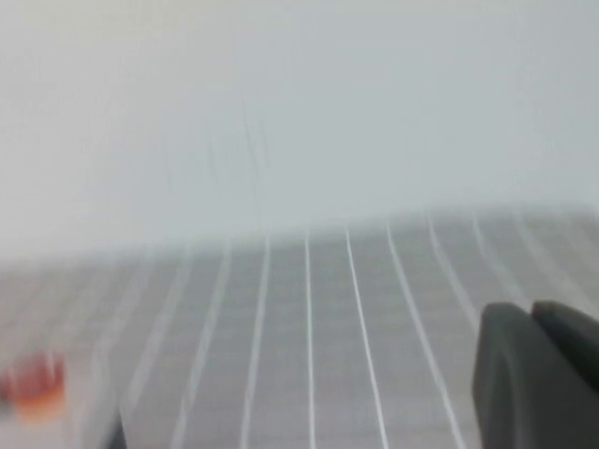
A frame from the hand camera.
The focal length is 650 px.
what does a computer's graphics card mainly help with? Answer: drawing images on the screen
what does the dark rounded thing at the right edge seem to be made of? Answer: it looks like dark plastic or rubber.
whether point (466,381) is farther from the viewer than point (10,430)
True or false? Answer: true
Estimate the distance from the camera to the red button seen at (32,381). Reply in plain English. Answer: Along the camera's viewing axis, the red button seen at (32,381) is 38.3 centimeters out.
Find the distance between the box seen at (12,436) and the camera. Reply in plain English. Answer: From the look of it, the box seen at (12,436) is 37.0 centimeters from the camera.
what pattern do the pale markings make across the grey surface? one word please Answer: stripes
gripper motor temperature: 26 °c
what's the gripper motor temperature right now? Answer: the gripper motor is at 26 °c.
Give me the depth of point (228,249). Reply in plain English. Answer: Point (228,249) is at a depth of 78.8 centimeters.
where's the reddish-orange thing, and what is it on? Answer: it's on top of a pale, whitish object at the left.
